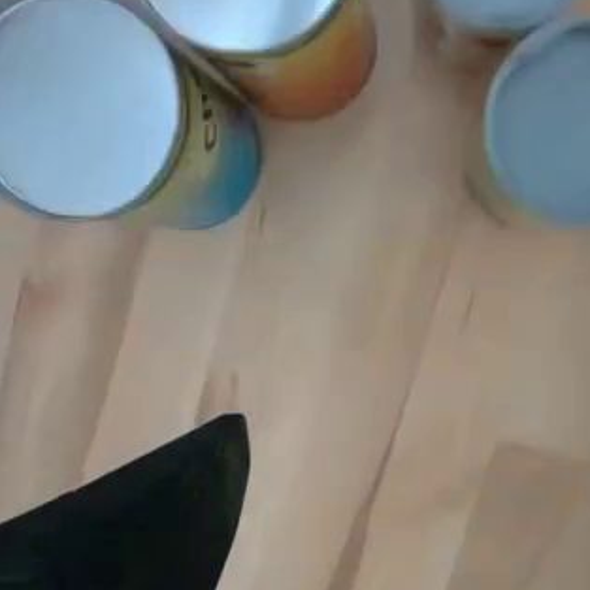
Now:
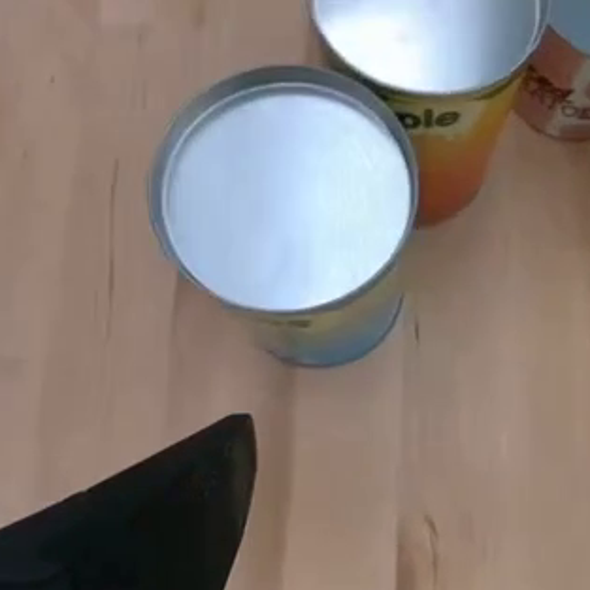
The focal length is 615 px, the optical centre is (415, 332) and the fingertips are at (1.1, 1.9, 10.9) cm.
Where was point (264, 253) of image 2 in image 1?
[66, 151]
